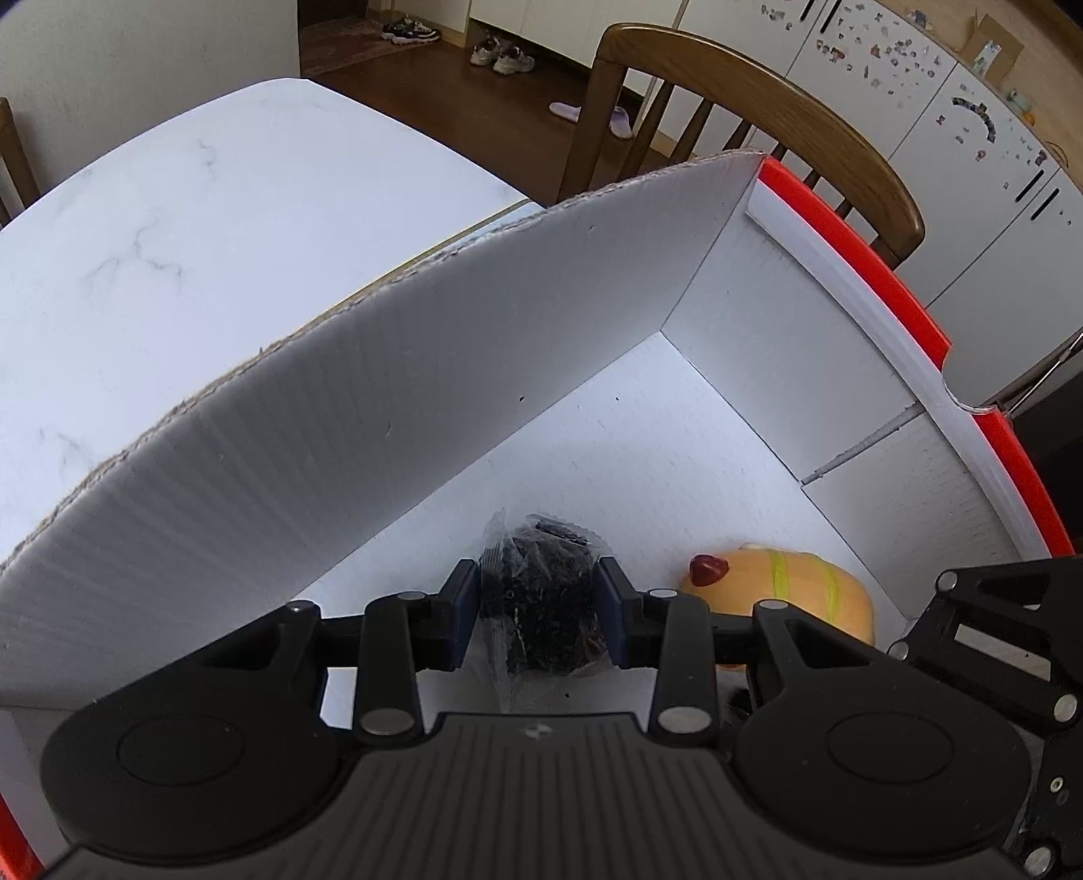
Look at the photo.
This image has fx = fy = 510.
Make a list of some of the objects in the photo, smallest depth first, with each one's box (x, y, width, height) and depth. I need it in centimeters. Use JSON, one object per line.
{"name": "orange bread toy", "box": [681, 547, 193, 97], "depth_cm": 15.0}
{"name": "white cardboard box", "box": [0, 151, 1070, 581], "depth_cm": 22.7}
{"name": "brown wooden chair", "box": [558, 24, 367, 245], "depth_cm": 44.6}
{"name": "white cabinet", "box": [521, 0, 76, 66], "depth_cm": 146.5}
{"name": "brown doormat", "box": [299, 17, 127, 60], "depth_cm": 166.0}
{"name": "sneaker", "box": [470, 34, 42, 32], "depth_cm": 169.9}
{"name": "sneaker", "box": [493, 45, 42, 30], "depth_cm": 170.1}
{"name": "sneaker", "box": [391, 19, 50, 26], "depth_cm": 174.7}

